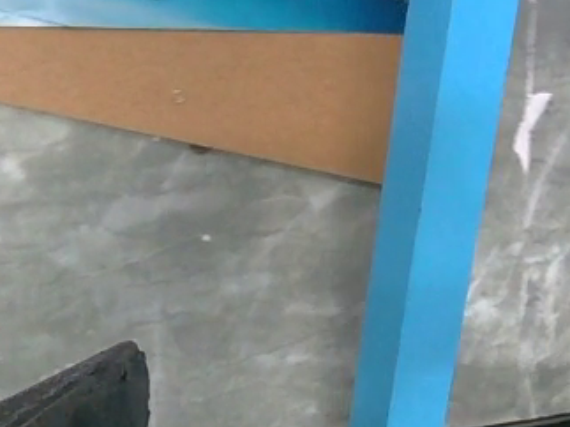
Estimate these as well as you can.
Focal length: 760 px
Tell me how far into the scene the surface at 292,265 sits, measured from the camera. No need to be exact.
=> 27 centimetres
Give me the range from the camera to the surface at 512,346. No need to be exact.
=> 30 centimetres
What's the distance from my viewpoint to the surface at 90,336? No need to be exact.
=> 25 centimetres
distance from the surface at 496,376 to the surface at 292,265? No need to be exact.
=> 10 centimetres
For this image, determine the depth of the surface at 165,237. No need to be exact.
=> 26 centimetres
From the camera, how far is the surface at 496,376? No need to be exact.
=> 30 centimetres
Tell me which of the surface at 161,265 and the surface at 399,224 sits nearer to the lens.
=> The surface at 399,224
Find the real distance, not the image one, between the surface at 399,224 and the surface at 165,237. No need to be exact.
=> 8 centimetres
